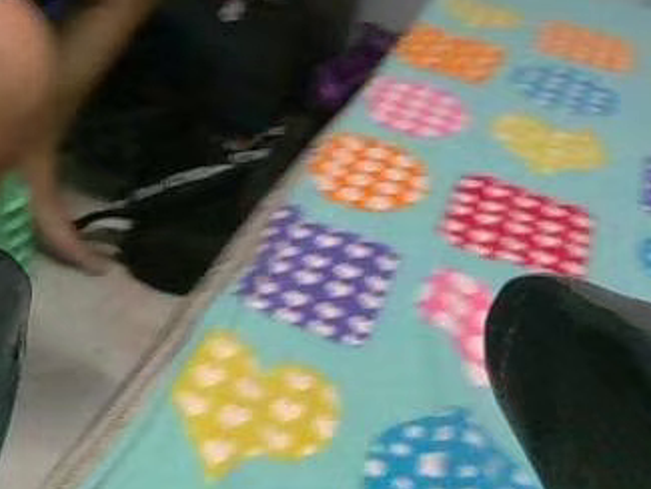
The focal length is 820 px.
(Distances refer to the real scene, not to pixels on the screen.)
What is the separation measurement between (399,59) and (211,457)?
2.272 ft

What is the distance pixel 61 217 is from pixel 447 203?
2.080ft

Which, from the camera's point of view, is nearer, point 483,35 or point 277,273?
point 277,273

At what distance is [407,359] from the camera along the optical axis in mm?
631

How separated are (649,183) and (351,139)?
0.33 metres

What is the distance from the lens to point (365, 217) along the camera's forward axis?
77.5cm

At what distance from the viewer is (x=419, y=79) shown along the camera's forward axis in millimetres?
1033

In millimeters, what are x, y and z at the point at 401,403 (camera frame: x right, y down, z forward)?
(52, 113, 592)

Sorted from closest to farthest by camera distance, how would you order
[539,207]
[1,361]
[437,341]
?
[1,361] → [437,341] → [539,207]

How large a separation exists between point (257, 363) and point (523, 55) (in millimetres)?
738

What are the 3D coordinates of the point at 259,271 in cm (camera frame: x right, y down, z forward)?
(-5.6, 2.3, 67.6)

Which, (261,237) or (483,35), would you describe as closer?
(261,237)

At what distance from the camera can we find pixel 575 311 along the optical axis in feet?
0.29

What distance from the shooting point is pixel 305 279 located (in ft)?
2.23

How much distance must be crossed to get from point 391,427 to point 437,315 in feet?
0.45

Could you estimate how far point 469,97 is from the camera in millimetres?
1019

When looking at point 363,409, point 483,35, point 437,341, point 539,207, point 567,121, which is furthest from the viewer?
point 483,35

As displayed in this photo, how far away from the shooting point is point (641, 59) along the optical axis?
1.22 meters

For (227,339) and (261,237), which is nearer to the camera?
(227,339)

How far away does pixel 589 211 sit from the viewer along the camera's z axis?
863 mm

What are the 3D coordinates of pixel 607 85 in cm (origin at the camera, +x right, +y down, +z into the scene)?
(36.6, -21.0, 112.9)

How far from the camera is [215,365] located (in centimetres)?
57.7

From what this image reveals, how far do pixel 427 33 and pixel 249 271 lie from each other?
0.61 metres
